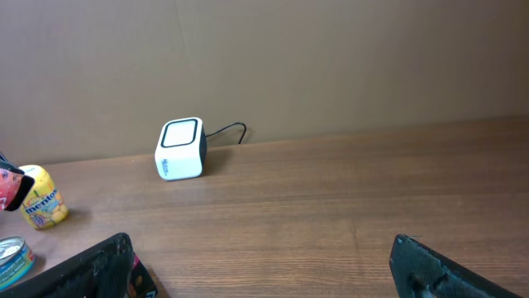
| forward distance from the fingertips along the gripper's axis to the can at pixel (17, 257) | 0.188 m |
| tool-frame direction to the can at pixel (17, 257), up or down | Down |
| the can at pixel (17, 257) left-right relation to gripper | Left |
